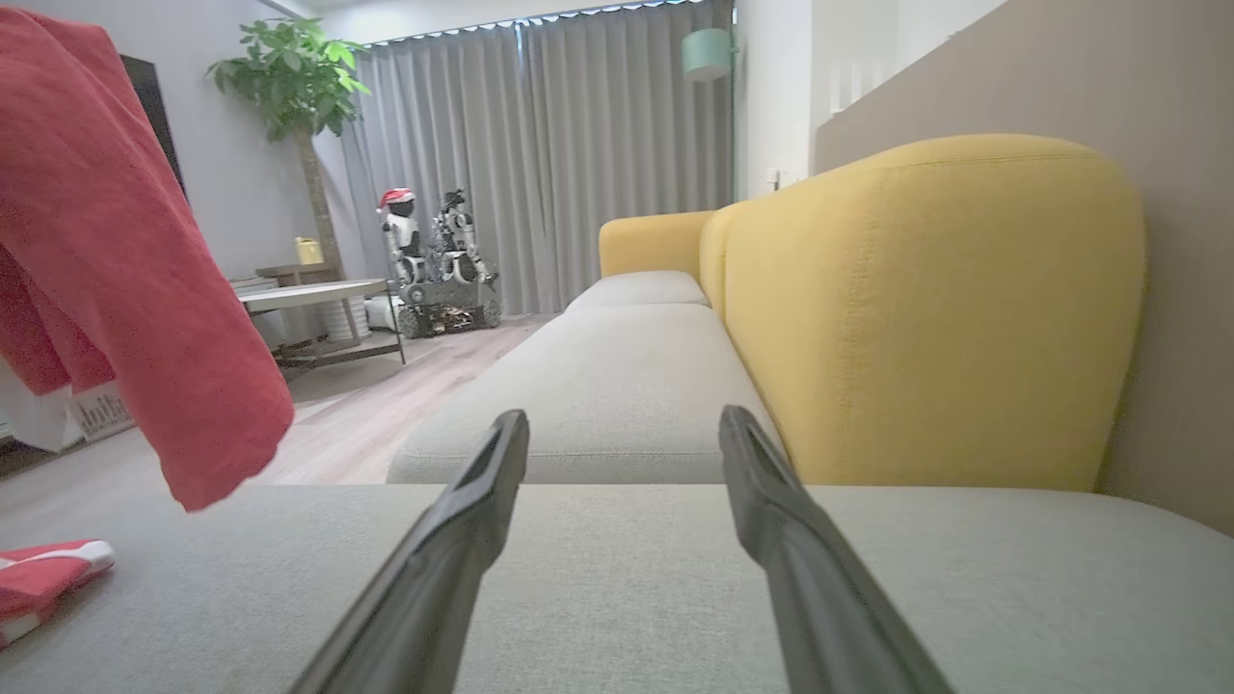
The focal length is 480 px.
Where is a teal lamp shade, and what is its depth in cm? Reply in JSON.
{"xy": [708, 54], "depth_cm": 274.2}
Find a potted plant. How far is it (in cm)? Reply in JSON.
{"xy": [288, 76], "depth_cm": 265.7}
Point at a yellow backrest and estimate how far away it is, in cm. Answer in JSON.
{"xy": [925, 308], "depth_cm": 46.1}
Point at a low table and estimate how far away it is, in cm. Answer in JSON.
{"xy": [308, 291], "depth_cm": 194.7}
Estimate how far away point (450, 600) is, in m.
0.07
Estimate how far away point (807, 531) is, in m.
0.07
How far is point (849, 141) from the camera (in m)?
1.30
